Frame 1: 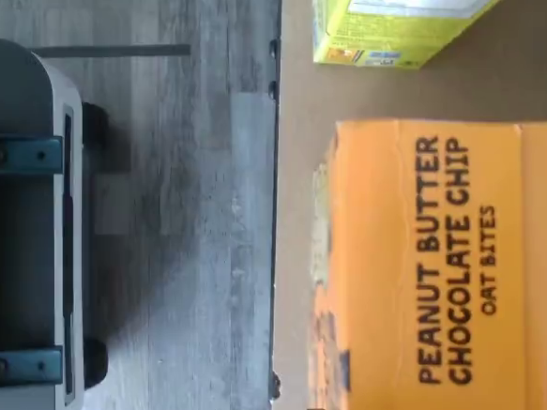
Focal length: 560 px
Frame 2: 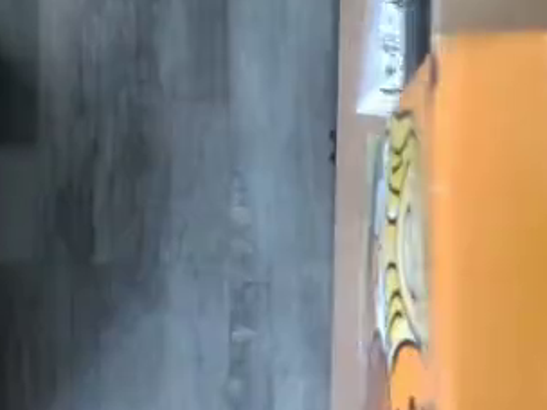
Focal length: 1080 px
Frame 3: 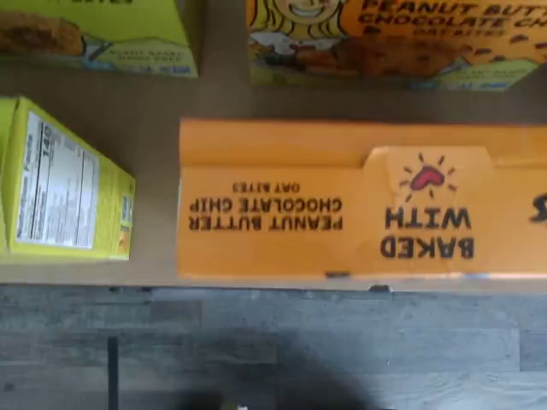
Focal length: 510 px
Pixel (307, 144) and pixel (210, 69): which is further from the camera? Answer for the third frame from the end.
pixel (210, 69)
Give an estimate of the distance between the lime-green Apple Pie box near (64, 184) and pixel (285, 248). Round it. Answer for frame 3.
9 centimetres
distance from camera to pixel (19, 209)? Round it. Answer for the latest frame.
16 centimetres
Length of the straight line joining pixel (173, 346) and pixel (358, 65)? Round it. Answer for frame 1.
82 centimetres
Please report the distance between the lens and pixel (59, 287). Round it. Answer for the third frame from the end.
67 centimetres
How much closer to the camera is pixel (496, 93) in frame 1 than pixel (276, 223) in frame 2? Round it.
74 centimetres
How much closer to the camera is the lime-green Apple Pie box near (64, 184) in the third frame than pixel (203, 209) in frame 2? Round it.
81 centimetres
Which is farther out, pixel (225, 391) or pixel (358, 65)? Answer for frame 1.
pixel (225, 391)
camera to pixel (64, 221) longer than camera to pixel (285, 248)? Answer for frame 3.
yep
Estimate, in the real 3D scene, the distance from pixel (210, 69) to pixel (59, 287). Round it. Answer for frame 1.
48 centimetres
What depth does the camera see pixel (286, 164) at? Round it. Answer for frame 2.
100 centimetres
